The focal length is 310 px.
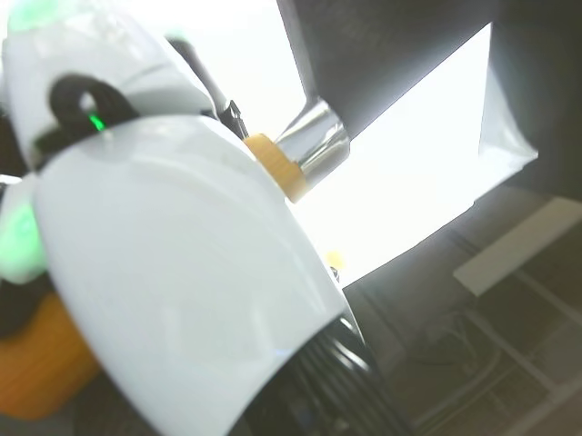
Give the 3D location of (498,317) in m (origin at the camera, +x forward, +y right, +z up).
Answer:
(2.005, 1.331, -0.495)

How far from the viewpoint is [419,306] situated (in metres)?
2.10

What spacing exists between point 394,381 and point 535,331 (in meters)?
0.98

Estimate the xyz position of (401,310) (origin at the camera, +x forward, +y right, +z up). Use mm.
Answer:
(2118, 693, -461)

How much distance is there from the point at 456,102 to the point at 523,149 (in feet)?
0.75

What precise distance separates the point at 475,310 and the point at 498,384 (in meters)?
0.49

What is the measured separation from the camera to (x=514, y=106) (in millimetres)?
530

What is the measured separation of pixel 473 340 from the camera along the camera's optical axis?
80.76 inches

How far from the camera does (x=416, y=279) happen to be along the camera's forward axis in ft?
6.86

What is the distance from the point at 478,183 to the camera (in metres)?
0.63

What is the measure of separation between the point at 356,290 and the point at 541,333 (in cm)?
120.1

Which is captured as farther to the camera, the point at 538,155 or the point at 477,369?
the point at 477,369

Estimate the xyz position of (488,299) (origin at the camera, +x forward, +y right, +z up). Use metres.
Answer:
(2.024, 1.270, -0.373)

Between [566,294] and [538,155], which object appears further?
[566,294]

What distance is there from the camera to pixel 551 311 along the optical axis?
186.5cm

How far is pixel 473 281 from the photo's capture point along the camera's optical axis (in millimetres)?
1782

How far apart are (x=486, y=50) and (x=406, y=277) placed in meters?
1.81

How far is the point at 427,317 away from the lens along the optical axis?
209.9cm

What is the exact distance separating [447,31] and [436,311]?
198.9 centimetres

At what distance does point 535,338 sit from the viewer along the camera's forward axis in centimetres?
187.8
